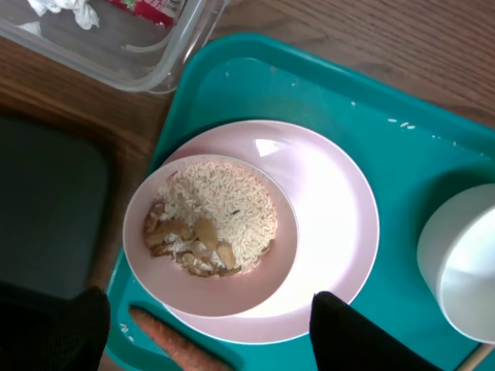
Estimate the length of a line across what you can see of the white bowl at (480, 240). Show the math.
Real size: about 11.3 cm
Edge pixels: (479, 187), (479, 340)
Size in the image = 340 - 187 = 153 px
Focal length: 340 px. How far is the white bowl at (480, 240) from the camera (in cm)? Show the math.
Depth = focal length * real size / size in the image = 340 * 11.3 / 153 = 25.1 cm
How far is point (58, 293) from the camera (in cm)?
29.5
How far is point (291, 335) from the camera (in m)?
0.284
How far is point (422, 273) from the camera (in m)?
0.263
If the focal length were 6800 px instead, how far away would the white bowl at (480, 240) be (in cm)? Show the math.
Depth = focal length * real size / size in the image = 6800 * 11.3 / 153 = 502.2 cm
